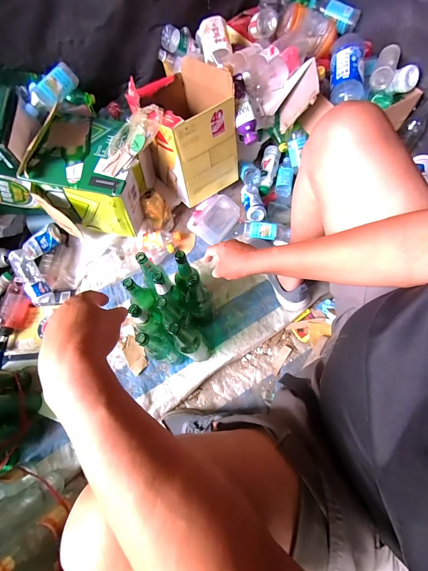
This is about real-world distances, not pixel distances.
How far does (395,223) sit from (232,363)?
55.8 centimetres

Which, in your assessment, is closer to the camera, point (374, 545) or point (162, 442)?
point (162, 442)

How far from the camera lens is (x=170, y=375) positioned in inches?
30.19

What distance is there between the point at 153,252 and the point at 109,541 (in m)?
0.760

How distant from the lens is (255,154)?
3.368 ft

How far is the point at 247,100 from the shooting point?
2.552ft

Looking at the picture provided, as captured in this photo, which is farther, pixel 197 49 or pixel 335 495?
pixel 197 49

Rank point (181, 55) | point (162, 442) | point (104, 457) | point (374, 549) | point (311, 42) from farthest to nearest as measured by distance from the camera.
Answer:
point (181, 55) → point (311, 42) → point (374, 549) → point (162, 442) → point (104, 457)

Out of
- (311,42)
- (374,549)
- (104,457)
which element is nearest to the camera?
(104,457)

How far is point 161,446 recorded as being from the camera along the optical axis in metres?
0.233

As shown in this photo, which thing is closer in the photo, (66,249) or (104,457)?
(104,457)

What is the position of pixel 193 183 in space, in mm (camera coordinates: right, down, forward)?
(-65, -323, 841)

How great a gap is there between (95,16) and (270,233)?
85.8 cm

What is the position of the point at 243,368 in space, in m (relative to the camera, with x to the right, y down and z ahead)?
(0.087, 0.243, 0.776)

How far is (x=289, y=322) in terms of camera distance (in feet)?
2.676

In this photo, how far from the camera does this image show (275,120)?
89.3cm

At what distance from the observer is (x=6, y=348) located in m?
0.812

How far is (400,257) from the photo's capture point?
1.097 feet

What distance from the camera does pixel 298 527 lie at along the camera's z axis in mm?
282

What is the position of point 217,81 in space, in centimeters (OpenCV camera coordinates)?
(1.1, -58.5, 76.2)

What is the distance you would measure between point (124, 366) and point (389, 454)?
27.32 inches

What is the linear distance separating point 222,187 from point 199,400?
709 millimetres
